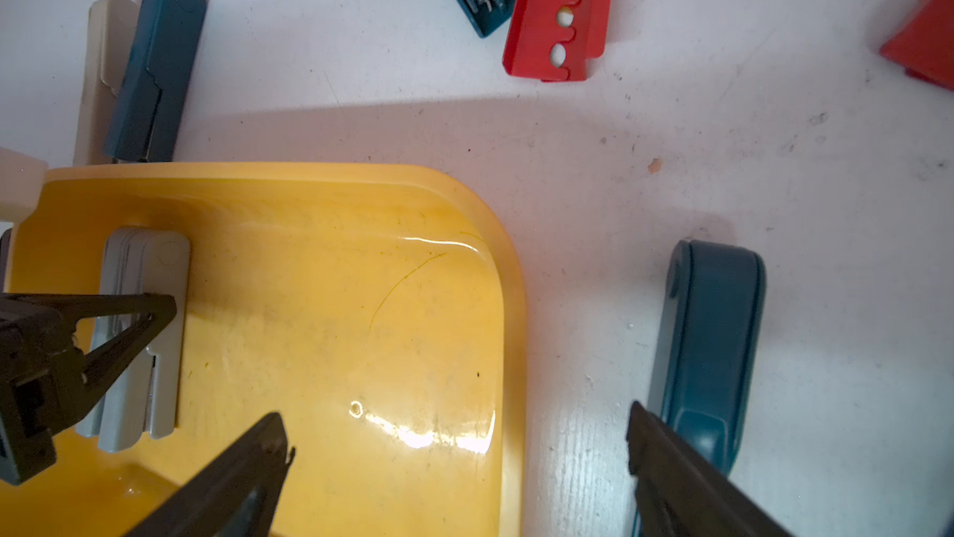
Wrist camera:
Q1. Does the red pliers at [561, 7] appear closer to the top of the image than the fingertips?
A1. yes

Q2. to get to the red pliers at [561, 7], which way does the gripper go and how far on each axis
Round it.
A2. 5 centimetres to the right, 10 centimetres up, 16 centimetres forward

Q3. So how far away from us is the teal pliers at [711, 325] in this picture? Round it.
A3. 14 centimetres

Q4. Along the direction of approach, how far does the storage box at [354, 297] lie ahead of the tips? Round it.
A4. 12 centimetres

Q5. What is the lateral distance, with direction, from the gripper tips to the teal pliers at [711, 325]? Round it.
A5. 9 centimetres to the right

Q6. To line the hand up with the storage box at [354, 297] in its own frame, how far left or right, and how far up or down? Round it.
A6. 7 centimetres to the left, 5 centimetres down

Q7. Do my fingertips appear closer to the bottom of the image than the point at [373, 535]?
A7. no

